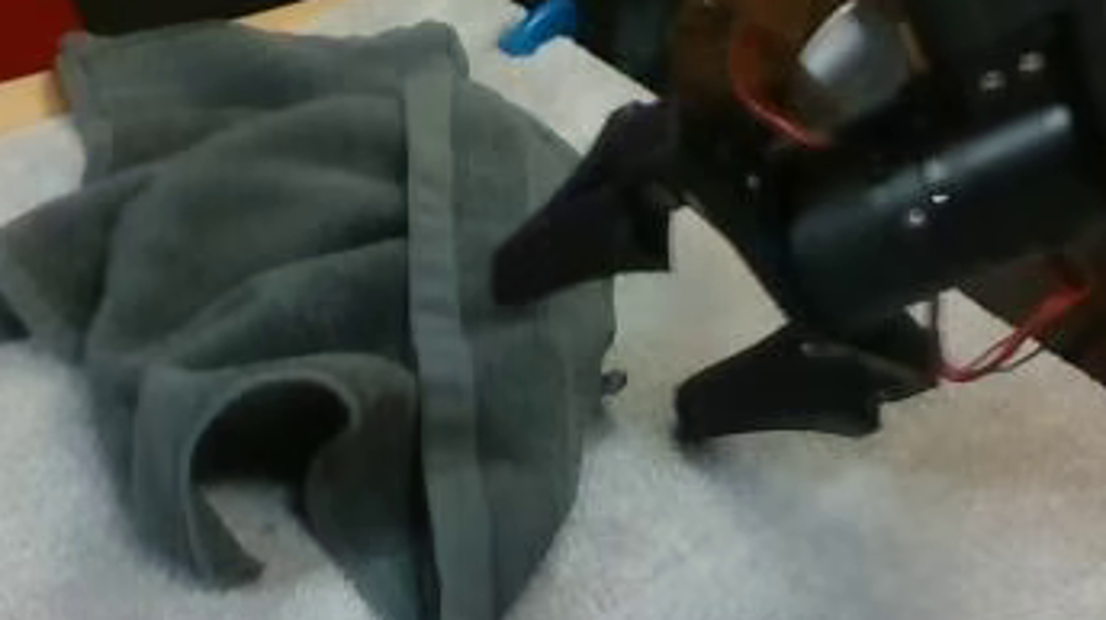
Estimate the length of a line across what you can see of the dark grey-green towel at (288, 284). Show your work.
True span ~ 18.9 cm
Edges: (85, 177), (580, 438)
Apparent span = sqrt((580 - 85)**2 + (438 - 177)**2) = 560 px
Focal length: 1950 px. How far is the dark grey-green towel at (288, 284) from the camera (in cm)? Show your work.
Distance from the camera = focal length * true span / apparent span = 1950 * 18.9 / 560 = 65.8 cm
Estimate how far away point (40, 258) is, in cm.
63.5
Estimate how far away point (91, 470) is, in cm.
58.5
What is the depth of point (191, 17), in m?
1.244
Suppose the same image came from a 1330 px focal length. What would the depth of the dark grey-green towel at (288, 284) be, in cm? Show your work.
Distance from the camera = focal length * true span / apparent span = 1330 * 18.9 / 560 = 44.9 cm
